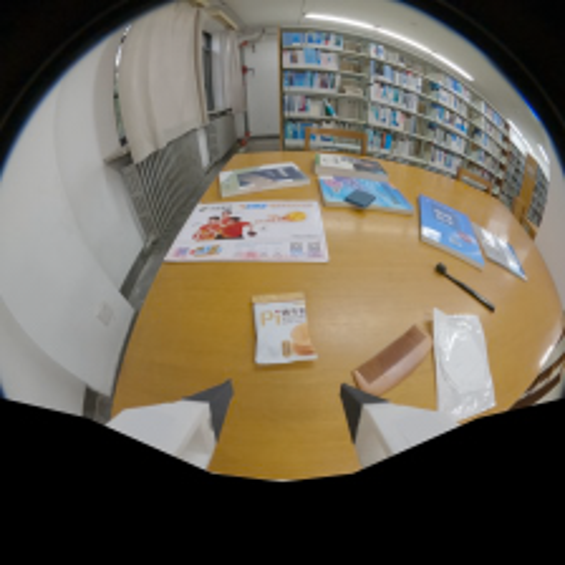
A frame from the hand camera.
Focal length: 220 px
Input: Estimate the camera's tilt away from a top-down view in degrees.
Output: 41
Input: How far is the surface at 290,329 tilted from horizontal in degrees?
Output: 4
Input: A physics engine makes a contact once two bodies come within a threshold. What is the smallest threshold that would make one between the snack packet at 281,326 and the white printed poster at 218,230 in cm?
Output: 9
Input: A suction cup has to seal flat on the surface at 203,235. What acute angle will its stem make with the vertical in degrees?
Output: 0
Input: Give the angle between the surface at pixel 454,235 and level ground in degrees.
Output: 1
